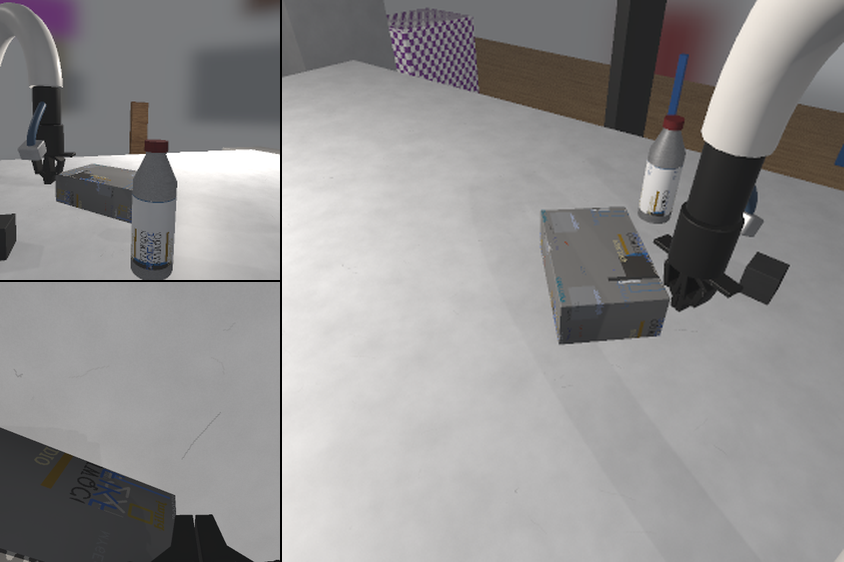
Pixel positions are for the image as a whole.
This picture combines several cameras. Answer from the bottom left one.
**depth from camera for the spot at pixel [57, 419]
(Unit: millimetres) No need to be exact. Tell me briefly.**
About 134mm from the camera.

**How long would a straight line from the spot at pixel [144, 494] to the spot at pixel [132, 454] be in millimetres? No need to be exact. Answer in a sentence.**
That's roughly 23mm.

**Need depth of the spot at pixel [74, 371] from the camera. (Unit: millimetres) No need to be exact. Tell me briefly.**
Around 124mm.

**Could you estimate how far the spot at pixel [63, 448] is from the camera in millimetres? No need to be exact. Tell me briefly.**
140mm, roughly.

